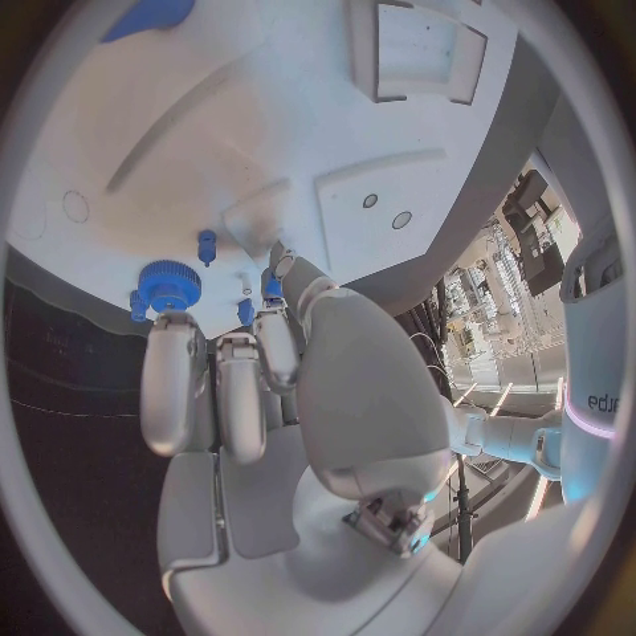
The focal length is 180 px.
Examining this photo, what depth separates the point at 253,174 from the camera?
9.1 cm

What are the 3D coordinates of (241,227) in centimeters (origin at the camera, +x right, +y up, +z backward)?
(-5.0, 5.1, -11.5)

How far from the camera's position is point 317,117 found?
0.072 metres

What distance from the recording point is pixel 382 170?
10.4 cm

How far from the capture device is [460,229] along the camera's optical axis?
0.211 meters

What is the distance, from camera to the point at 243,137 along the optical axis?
71mm

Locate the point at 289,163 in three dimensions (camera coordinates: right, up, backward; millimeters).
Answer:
(-14, 75, -92)

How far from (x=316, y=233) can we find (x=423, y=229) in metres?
0.138

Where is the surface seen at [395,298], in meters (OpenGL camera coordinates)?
(0.205, 0.037, -0.411)

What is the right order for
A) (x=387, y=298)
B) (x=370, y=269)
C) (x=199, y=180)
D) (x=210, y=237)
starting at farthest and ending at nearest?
(x=387, y=298), (x=370, y=269), (x=210, y=237), (x=199, y=180)

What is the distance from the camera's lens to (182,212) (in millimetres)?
92

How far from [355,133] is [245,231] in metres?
0.091

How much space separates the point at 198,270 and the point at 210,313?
84mm

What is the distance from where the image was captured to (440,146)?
0.301ft

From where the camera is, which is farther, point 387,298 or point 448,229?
point 387,298

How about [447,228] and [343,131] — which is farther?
[447,228]

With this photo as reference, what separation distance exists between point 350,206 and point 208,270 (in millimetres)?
133

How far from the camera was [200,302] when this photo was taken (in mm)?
186

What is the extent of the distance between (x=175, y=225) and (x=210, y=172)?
4.3cm

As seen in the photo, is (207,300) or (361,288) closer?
(207,300)

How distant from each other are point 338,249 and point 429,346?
0.689 meters

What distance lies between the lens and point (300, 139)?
3.20 inches

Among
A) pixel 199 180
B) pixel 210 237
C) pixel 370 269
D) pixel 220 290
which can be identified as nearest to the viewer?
pixel 199 180
